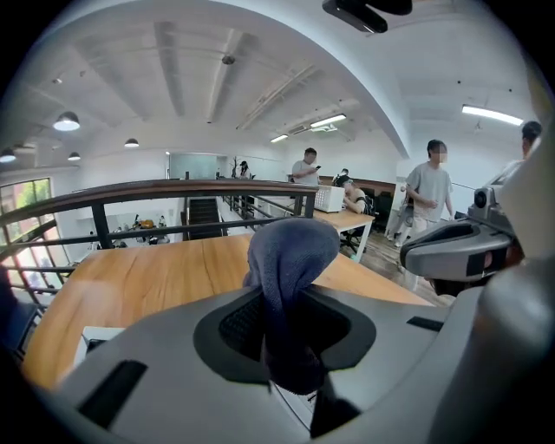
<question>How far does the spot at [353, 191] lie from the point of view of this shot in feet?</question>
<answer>5.3 feet</answer>
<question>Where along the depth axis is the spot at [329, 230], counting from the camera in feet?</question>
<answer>0.4 feet</answer>
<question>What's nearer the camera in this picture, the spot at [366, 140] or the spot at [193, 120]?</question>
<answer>the spot at [366, 140]</answer>
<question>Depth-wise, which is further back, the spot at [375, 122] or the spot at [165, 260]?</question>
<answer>the spot at [375, 122]</answer>
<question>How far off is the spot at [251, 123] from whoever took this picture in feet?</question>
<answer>15.2 feet</answer>
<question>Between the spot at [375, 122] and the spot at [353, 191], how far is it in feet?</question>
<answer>10.6 feet</answer>
